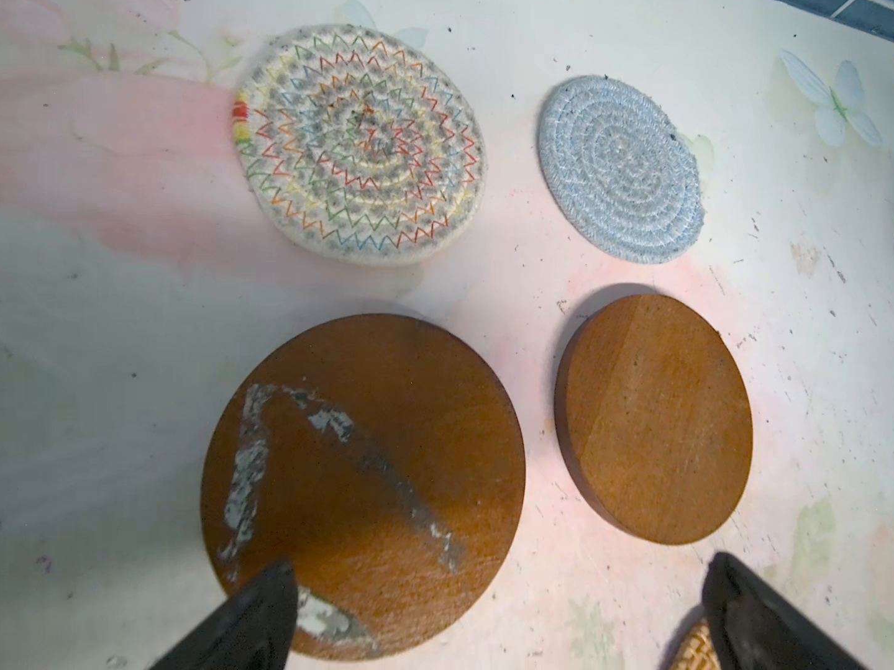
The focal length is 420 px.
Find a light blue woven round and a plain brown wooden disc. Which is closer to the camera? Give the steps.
Light blue woven round: pixel (615, 159), depth ≈ 23.4 cm
Plain brown wooden disc: pixel (384, 497), depth ≈ 14.7 cm
Depths: 14.7 < 23.4
Closer to the camera: plain brown wooden disc
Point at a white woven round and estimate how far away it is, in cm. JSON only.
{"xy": [355, 125], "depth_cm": 18.0}
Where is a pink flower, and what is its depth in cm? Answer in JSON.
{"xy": [15, 9], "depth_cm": 14.7}
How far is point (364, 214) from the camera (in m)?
0.173
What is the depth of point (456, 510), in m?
0.154
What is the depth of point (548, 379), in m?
0.190
